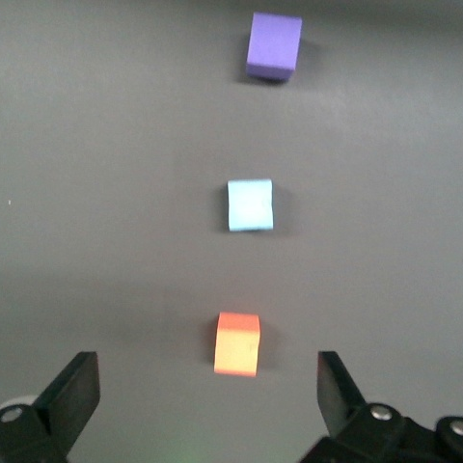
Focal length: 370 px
Prompt: open gripper how much for the orange block at <236, 343>, in mm? No need to be exact.
Response: 61mm

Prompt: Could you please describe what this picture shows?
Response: Three small coloured blocks sit in a rough line on a plain grey surface, with two black gripper fingers at the bottom edge.

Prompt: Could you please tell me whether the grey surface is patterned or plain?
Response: Plain, with no clear pattern

Prompt: Let me know the depth of the purple block at <273, 45>. Answer in mm. No need to be exact.
Response: 461mm

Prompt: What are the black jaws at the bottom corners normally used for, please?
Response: They are normally used for gripping and picking up objects.

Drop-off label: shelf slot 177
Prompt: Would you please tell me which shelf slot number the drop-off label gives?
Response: Slot 177

